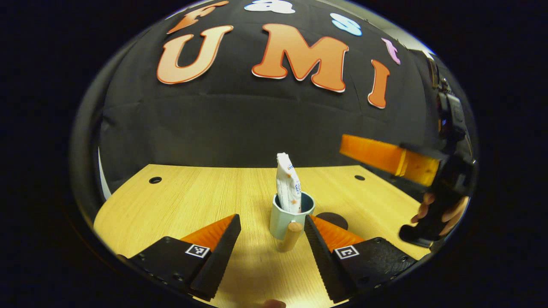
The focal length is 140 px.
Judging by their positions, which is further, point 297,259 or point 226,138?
point 226,138

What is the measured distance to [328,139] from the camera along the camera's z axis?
572 mm

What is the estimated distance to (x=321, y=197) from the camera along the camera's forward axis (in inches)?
15.83

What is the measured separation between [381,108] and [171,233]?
3.196ft

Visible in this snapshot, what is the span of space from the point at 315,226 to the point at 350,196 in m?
0.380

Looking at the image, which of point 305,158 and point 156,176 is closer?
point 156,176

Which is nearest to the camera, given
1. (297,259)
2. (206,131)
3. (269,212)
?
(297,259)

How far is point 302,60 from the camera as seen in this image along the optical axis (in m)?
0.374

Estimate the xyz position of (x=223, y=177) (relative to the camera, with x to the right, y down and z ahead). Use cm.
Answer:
(-18.5, 8.9, 48.4)

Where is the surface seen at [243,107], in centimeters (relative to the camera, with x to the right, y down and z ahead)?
(-10.2, -19.8, 44.4)

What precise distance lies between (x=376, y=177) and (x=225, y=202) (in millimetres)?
690

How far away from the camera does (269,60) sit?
36.2 cm

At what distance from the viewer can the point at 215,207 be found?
0.323 m

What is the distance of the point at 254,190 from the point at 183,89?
48.6 cm

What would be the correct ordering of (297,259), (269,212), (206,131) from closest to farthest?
(297,259)
(269,212)
(206,131)

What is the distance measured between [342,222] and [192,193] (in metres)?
0.438

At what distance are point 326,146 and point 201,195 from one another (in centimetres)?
54.6

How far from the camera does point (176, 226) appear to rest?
0.711 feet

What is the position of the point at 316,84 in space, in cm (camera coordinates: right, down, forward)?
(16.2, -30.8, 42.9)

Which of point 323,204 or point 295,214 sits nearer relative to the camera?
point 295,214

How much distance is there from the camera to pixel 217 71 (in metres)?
0.356

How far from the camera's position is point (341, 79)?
0.426 meters

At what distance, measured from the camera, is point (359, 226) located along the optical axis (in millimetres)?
261
